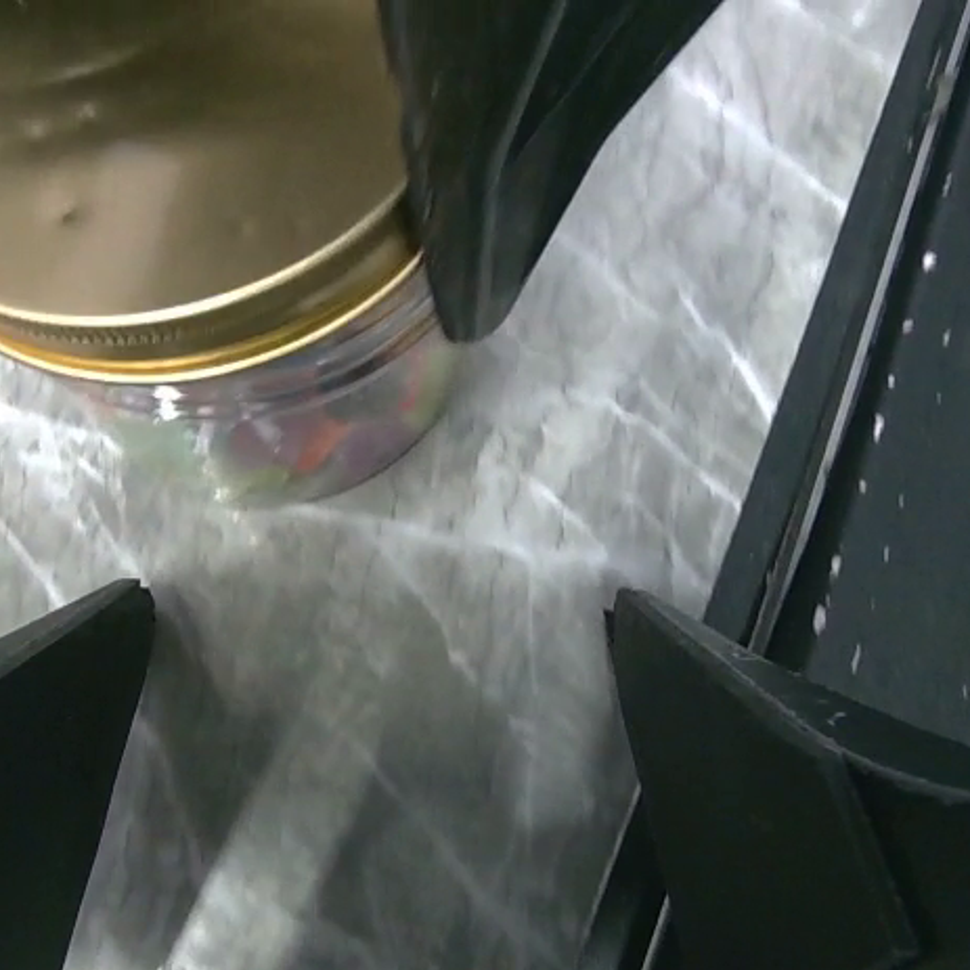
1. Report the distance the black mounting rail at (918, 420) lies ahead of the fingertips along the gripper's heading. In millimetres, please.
38
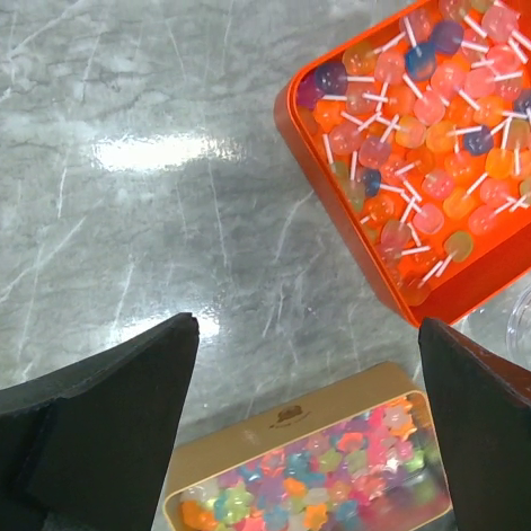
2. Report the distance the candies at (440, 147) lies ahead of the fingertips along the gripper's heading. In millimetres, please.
193
